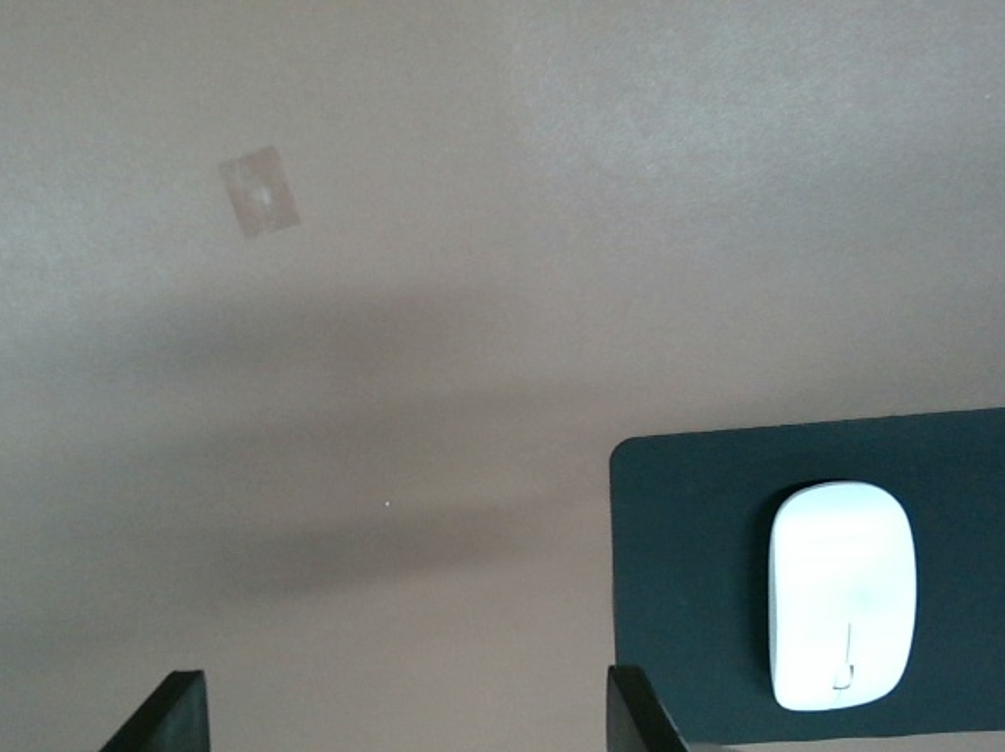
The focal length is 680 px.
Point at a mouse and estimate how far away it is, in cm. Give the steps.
Pixel: (840, 597)
Endpoints: (768, 596), (917, 596)
Span in the image = 917 - 768 = 149 px
Physical span ≈ 6.1 cm
Distance from the camera = focal length × physical span / span in the image = 680 × 6.1 / 149 = 27.8 cm
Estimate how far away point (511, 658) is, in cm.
31.8
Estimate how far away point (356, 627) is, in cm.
31.5
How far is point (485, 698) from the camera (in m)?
0.324
